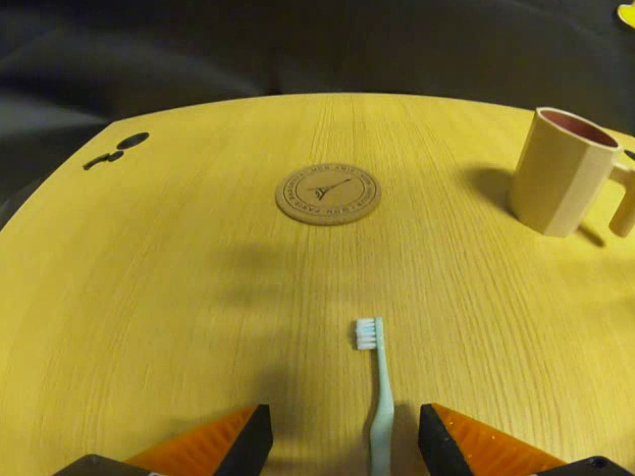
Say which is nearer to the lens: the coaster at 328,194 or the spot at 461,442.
the spot at 461,442

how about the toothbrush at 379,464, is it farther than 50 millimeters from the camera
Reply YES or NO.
YES

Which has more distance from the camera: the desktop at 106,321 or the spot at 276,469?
the desktop at 106,321

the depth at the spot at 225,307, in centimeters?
20.9 centimeters

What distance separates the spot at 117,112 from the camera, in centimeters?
47.8 centimeters

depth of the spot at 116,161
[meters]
0.382 meters

